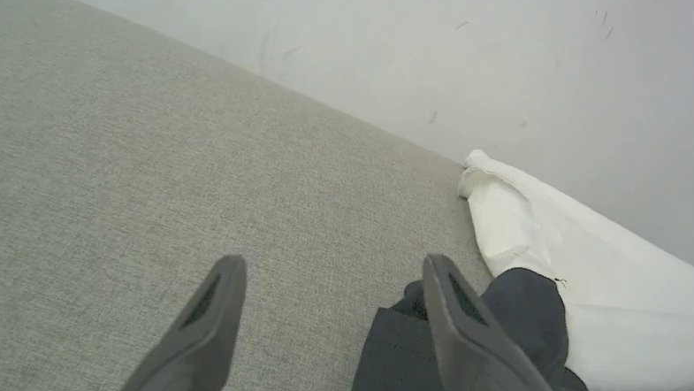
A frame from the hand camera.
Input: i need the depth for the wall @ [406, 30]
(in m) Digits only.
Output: 0.579
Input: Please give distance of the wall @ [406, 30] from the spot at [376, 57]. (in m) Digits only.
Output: 0.052
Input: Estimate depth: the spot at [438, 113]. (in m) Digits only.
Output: 0.637
